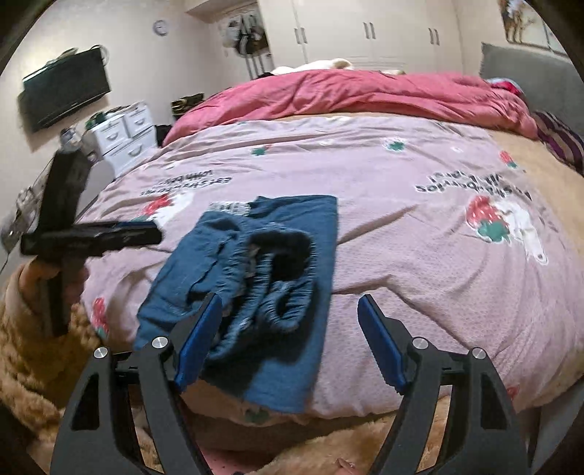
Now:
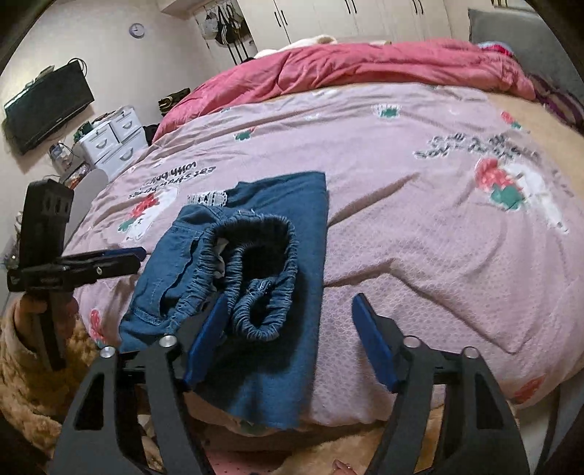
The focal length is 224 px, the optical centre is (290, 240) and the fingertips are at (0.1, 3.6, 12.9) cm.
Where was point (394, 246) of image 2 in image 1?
[392, 265]
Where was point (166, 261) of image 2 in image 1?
[190, 259]
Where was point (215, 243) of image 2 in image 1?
[249, 247]
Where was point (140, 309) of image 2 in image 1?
[163, 299]
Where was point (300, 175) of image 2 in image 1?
[316, 197]
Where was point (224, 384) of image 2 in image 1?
[238, 373]
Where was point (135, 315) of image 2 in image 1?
[155, 305]
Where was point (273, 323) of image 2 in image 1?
[294, 317]
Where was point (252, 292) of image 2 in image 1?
[276, 291]
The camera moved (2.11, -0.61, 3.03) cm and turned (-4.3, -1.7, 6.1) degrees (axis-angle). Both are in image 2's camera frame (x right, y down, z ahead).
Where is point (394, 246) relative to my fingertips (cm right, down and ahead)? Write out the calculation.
Same point in image 1: (392, 265)
Lens distortion: small
Without the rotation = (392, 265) rotated by (4.3, 1.7, -6.1) degrees = (401, 237)
Parallax in y = 237 - 246 = -9 px, too small to triangulate
Estimated depth ≈ 16.4 cm
Right of the camera ≈ 8.3 cm
Down from the camera ≈ 0.5 cm
From the fingertips = (right, down, depth) - fingertips = (8.3, 0.5, 16.4) - (0.1, 3.6, 12.9) = (8.2, -3.1, 3.5) cm
Is that point where the fingertips would close? no
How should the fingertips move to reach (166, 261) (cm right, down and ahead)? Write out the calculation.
Same point in image 1: (190, 259)
Lens distortion: too large to triangulate
Estimated depth ≈ 17.9 cm
Right of the camera ≈ -11.2 cm
Down from the camera ≈ 1.9 cm
From the fingertips = (right, down, depth) - fingertips = (-11.2, 1.9, 17.9) - (0.1, 3.6, 12.9) = (-11.3, -1.7, 5.0) cm
Is that point where the fingertips would close? no
